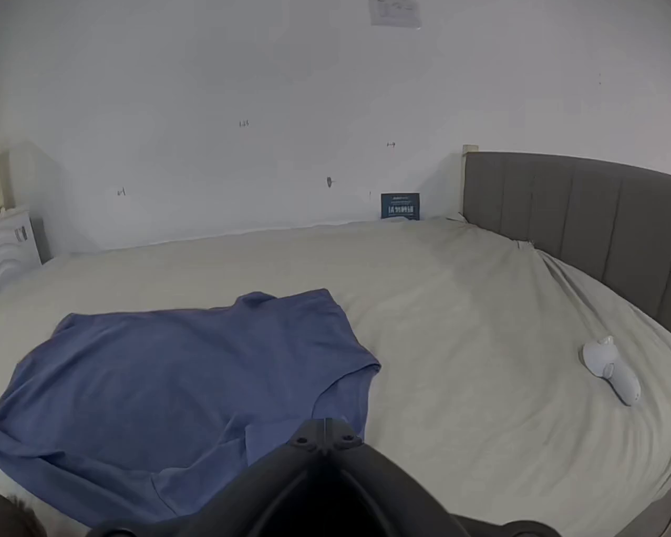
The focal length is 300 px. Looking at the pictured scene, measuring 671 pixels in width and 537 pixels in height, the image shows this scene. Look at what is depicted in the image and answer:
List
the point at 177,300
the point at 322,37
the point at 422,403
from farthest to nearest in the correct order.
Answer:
the point at 322,37 > the point at 177,300 > the point at 422,403

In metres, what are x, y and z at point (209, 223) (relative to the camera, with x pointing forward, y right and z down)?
(1.265, -0.564, -0.210)

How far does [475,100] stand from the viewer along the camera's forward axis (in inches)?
45.68

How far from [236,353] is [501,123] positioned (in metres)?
1.482

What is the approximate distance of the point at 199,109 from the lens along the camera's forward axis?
1.091 m

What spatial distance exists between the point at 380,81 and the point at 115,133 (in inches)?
48.23

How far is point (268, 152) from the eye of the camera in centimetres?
119.0

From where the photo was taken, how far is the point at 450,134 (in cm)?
121.2

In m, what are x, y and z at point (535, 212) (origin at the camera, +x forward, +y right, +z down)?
(0.741, 0.580, -0.175)

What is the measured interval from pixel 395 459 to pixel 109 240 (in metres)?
1.596

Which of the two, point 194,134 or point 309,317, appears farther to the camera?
point 194,134

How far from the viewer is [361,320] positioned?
1.661 feet

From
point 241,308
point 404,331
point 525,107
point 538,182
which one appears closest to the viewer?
point 404,331

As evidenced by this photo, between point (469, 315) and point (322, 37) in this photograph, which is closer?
point (469, 315)

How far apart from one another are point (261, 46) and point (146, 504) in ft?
4.738

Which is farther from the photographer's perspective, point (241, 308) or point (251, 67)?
point (251, 67)

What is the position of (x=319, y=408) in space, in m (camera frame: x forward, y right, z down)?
(0.326, -0.018, 0.165)

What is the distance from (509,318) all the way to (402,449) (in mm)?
328

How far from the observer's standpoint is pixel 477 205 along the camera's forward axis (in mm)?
1085

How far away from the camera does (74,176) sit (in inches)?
43.35

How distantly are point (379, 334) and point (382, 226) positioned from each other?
0.716 metres

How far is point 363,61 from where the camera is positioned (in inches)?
42.62

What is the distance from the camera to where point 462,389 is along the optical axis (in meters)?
0.343
